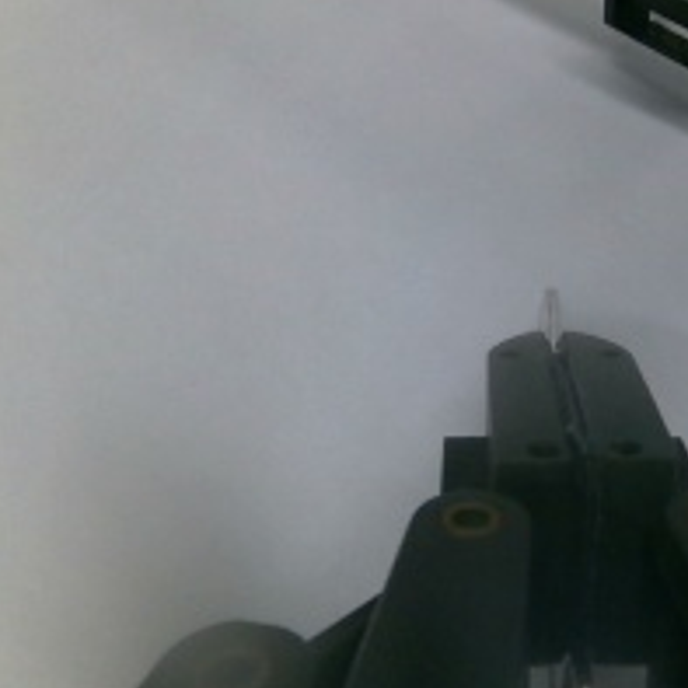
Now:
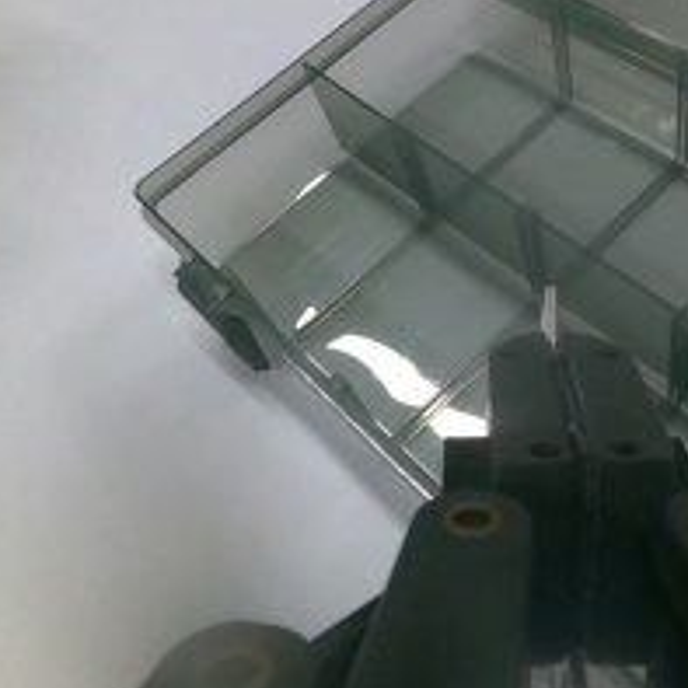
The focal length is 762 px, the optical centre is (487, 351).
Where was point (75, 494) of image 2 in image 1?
[58, 25]
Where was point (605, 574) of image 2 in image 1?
on the gripper
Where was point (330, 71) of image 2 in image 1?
out of view
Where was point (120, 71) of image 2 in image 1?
out of view
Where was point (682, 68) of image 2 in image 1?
out of view
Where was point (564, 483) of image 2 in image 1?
on the gripper
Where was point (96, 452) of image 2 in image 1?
out of view
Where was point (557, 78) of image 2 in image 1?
out of view
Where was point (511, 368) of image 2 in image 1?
on the gripper
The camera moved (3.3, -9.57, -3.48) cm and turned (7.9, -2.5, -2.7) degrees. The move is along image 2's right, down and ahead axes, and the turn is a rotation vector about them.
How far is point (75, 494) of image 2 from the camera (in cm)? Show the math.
Match in image 1: (58, 25)
Lens distortion: small
Corrected for the turn = (58, 25) rotated by (-7.9, 2.5, 2.7) degrees = (132, 131)
Parallax in y = 131 − 494 = -363 px
Pixels from centre = 131 − 351 = -220 px
Depth = (focal length × move down − pixels from centre × move ahead) ÷ parallax = (762 × (-9.57) − (-220) × (-3.48)) ÷ (-363) = (-7292.34 − 765.6) ÷ (-363) = -8057.94 ÷ (-363) = 22.2 cm
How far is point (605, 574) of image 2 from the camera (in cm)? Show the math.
Match in image 1: it moves with the camera, so can't triangulate
Estimated depth ≈ 7.8 cm
